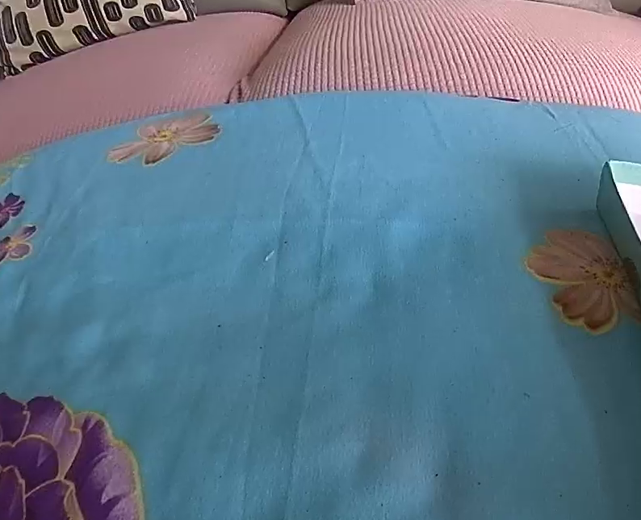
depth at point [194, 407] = 7.0in
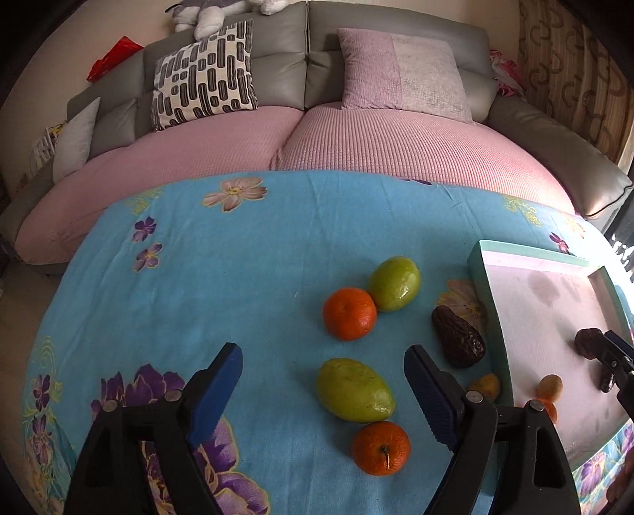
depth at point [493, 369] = 5.9in
